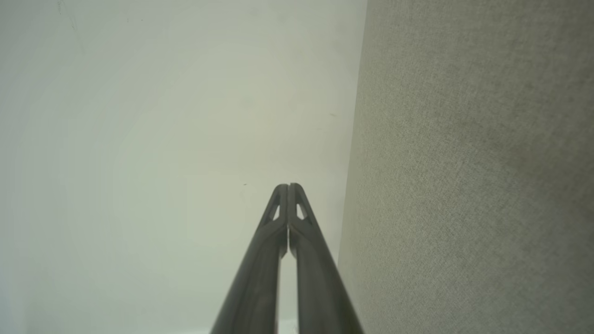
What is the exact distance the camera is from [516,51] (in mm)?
112

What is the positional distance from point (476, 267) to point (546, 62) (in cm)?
12.5

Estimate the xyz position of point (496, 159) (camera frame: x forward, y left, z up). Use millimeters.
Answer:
(130, -116, 15)

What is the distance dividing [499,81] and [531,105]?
2.4 cm

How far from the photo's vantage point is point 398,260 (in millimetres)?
256

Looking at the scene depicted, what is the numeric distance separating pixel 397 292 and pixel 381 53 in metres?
0.282

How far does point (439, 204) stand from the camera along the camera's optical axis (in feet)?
0.595

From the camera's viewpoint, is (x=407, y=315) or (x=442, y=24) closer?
(x=442, y=24)

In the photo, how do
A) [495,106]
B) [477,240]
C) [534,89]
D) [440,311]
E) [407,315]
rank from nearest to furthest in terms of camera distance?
1. [534,89]
2. [495,106]
3. [477,240]
4. [440,311]
5. [407,315]

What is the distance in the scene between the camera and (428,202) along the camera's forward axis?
0.195 m

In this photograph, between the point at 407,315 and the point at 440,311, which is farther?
the point at 407,315

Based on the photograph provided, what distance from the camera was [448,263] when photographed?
17.7 centimetres

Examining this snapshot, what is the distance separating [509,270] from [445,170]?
0.250 ft

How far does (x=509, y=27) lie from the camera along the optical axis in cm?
11.3

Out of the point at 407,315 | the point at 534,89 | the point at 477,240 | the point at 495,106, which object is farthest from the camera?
the point at 407,315

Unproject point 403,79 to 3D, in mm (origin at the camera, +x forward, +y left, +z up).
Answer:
(220, -102, 104)

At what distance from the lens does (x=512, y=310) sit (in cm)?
12.9

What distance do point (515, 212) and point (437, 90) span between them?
4.04 inches

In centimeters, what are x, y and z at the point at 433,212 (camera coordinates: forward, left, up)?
(18.9, -11.4, -2.3)

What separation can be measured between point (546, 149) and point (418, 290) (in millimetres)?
167

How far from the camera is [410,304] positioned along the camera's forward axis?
238 mm

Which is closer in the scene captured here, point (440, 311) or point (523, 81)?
point (523, 81)

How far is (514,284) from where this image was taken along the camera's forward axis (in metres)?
0.126
